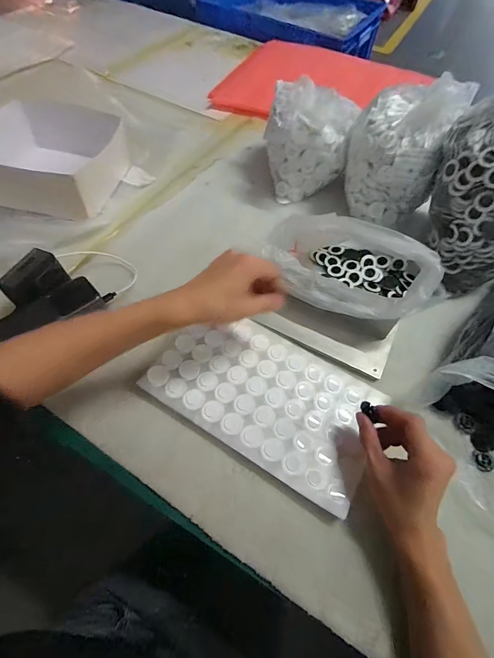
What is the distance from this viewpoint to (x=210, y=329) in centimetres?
47.5

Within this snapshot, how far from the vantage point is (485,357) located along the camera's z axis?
0.399 m

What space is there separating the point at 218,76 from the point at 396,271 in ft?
2.738

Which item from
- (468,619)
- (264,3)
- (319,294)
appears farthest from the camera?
(264,3)

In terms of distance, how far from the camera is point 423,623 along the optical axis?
1.002 ft

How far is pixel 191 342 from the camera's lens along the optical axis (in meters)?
0.463

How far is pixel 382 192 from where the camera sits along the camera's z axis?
0.566m

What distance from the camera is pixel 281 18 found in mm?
1167

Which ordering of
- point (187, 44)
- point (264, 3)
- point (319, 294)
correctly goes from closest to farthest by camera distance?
point (319, 294), point (187, 44), point (264, 3)

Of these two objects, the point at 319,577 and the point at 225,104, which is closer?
the point at 319,577

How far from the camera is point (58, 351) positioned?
302 millimetres

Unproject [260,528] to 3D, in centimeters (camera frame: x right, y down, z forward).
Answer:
(1.4, 22.0, 37.1)

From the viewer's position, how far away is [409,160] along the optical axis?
0.517 metres

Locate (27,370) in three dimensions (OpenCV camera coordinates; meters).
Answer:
(-0.191, 0.036, 0.293)

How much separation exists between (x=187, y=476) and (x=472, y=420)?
367 mm

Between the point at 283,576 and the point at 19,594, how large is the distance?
251 millimetres

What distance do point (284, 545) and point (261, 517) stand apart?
36 millimetres

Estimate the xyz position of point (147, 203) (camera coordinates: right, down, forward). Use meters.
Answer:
(-0.185, -0.235, 0.629)

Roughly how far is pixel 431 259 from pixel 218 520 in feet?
1.313

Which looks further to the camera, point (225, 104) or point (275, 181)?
point (225, 104)

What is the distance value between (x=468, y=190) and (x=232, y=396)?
1.404 ft

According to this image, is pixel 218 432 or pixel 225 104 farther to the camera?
pixel 225 104

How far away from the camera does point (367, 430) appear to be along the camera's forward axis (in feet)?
1.192
